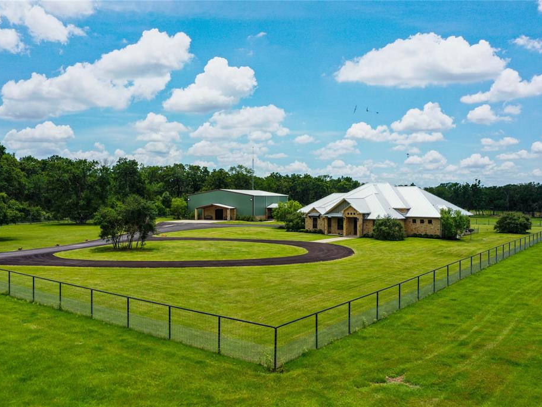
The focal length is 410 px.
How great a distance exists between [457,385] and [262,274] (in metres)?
19.8

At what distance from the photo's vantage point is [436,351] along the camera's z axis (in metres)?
15.6

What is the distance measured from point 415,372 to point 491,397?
2.30 m

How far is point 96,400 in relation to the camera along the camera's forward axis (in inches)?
465

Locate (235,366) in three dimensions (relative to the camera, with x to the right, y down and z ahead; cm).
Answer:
(-123, 569, 1418)

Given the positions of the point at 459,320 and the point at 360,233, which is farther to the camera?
the point at 360,233

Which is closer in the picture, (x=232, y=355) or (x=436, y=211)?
(x=232, y=355)

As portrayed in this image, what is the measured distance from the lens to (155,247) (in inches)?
1871

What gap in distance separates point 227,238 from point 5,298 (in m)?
36.4

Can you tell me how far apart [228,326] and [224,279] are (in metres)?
10.7

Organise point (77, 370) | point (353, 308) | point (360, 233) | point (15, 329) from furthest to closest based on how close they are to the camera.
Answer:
point (360, 233) → point (353, 308) → point (15, 329) → point (77, 370)

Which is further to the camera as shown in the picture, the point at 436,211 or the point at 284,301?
the point at 436,211

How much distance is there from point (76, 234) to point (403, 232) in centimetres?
5037

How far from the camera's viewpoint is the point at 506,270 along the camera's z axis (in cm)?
3273

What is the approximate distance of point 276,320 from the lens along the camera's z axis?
773 inches

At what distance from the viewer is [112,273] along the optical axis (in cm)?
3196

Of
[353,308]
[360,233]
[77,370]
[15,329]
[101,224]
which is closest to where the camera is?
[77,370]

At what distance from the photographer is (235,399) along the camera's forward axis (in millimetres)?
11872

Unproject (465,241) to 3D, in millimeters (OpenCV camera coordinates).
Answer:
(27180, 5313, 56707)

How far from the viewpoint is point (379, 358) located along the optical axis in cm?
1477

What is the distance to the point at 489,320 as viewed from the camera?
19.7 metres

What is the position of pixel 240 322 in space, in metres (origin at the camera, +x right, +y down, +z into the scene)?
(-1.47, 5.75, 19.56)

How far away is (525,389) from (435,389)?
9.33 feet
